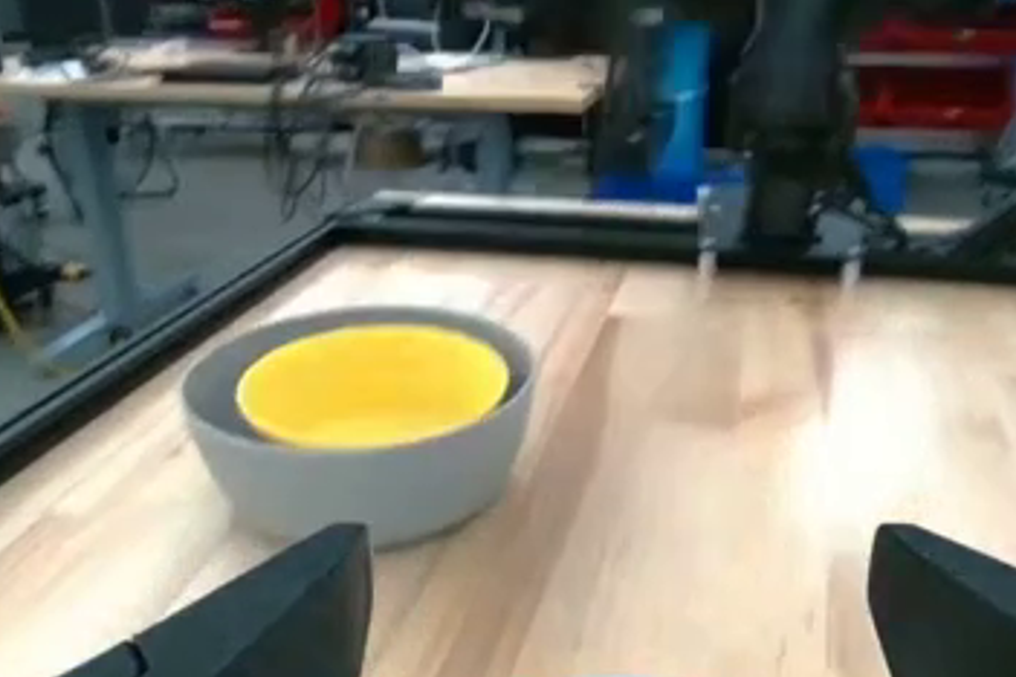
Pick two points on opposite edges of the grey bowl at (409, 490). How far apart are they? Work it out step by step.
True span ≈ 13.7 cm
Edge pixels: (189, 426), (525, 426)
Span in pixels = 525 - 189 = 336 px
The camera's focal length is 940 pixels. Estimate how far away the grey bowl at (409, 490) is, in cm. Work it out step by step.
Depth = focal length × true span / span in pixels = 940 × 13.7 / 336 = 38.3 cm
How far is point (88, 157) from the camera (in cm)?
263.5
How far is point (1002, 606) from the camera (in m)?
0.082
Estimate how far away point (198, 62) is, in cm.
237.5
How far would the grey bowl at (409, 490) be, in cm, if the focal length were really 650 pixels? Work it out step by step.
Depth = focal length × true span / span in pixels = 650 × 13.7 / 336 = 26.5 cm
